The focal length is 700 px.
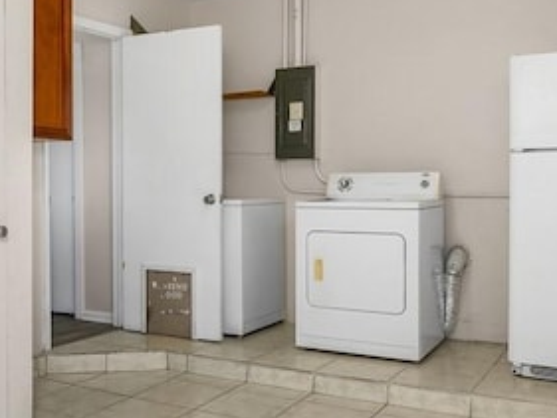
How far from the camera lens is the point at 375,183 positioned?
4704 millimetres

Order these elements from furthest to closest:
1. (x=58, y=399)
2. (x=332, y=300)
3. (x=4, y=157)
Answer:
(x=332, y=300) > (x=58, y=399) > (x=4, y=157)

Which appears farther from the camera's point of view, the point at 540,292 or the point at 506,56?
the point at 506,56

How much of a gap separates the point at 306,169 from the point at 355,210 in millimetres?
1037

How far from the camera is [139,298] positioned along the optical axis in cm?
484

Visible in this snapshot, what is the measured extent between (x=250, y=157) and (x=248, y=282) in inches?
42.6

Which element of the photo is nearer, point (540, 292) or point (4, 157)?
point (4, 157)

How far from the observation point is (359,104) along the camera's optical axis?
196 inches

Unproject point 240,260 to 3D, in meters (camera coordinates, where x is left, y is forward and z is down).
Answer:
(0.26, 4.64, 0.33)

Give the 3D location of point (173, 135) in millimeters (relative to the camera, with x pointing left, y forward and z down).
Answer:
(716, 4689, -497)

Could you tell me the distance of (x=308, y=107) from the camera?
509 centimetres

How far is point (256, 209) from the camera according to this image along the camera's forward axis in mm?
4824

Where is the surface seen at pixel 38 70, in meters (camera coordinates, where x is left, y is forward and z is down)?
(1.14, 3.21, -0.66)

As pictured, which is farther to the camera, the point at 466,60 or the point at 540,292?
the point at 466,60

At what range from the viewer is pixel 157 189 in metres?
4.77

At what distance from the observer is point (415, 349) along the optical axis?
4.15m

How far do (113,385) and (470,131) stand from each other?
2.72m

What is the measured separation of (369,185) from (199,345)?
1.52 metres

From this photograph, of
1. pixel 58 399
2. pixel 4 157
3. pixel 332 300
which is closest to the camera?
pixel 4 157

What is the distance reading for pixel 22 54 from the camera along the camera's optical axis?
2.83 metres

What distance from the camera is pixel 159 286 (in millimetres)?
4799

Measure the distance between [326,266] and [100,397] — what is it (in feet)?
4.96

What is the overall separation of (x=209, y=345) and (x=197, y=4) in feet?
8.81
